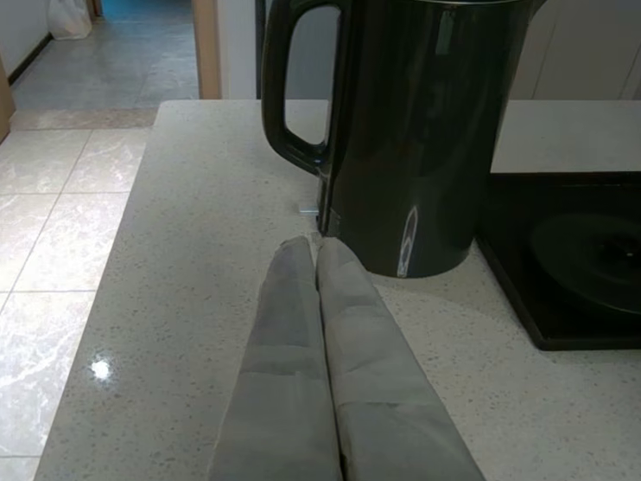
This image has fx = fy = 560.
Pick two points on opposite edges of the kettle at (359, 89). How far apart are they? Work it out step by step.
Actual size ~ 18.4 cm
Endpoints: (263, 58), (497, 135)
Apparent size = sqrt((497 - 263)**2 + (135 - 58)**2) = 246 px
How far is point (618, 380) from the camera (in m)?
0.395
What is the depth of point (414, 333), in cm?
43.2
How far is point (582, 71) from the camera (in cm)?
182.6
